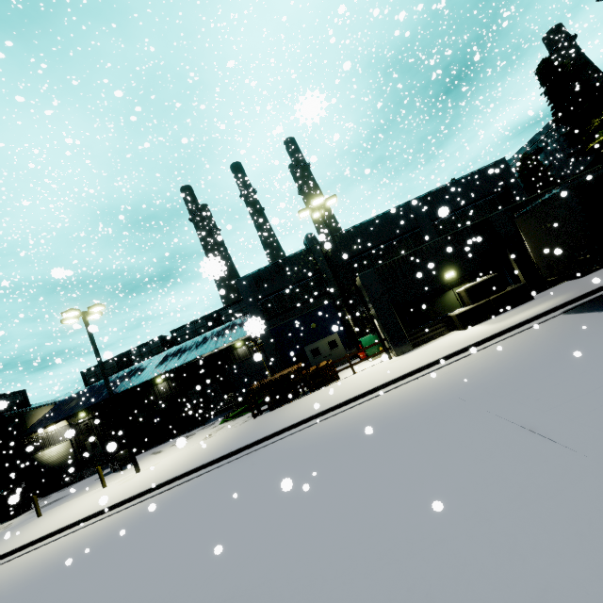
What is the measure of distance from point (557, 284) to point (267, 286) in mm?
19251

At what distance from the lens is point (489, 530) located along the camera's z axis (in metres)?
3.72

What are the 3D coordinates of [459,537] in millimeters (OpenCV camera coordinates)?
(1999, 2989, 3818)

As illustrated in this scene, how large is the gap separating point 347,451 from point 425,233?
71.2ft

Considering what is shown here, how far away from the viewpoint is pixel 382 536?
14.5 feet

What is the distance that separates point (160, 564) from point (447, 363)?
1062cm

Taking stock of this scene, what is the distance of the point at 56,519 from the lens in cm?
1431

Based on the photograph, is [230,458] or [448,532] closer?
[448,532]

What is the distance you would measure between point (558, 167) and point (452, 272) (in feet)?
134

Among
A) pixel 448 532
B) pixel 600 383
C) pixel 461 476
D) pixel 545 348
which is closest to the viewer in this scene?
pixel 448 532

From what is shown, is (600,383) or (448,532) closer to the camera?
(448,532)

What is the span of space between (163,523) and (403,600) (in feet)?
26.2

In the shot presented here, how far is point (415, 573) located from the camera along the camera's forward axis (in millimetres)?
3609

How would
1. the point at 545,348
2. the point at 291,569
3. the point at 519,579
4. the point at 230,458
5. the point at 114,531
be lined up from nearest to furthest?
the point at 519,579 < the point at 291,569 < the point at 545,348 < the point at 114,531 < the point at 230,458

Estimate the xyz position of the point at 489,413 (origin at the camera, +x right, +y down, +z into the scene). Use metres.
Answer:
(4.13, 2.45, 6.62)

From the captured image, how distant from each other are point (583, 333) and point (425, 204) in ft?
63.3

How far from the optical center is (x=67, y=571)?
836 cm

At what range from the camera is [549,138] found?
136 ft

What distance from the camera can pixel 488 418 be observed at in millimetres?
6398

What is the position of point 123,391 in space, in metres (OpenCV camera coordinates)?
(-15.70, 7.96, 26.66)

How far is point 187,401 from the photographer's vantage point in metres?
32.4

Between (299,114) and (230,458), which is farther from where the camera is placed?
(230,458)

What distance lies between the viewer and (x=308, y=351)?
24953mm
